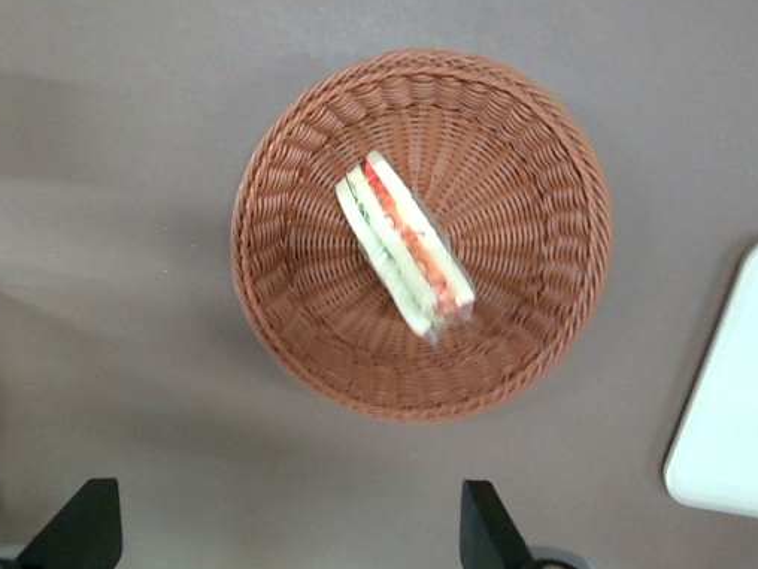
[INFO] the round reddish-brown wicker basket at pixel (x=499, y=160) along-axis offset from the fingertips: 32.5 cm
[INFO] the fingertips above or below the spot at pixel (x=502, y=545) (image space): Above
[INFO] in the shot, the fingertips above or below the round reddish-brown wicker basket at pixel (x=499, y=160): Below
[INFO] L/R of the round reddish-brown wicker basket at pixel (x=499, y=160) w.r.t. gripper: Right
